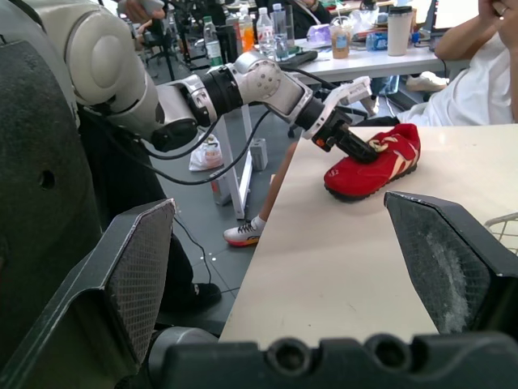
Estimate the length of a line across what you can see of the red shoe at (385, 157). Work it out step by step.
Physical size ≈ 15.0 cm
Edges: (328, 190), (418, 139)
Apparent size = √((418 − 328)² + (190 − 139)²) = 103 px
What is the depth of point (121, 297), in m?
0.07
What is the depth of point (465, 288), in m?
0.07
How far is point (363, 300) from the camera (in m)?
0.30
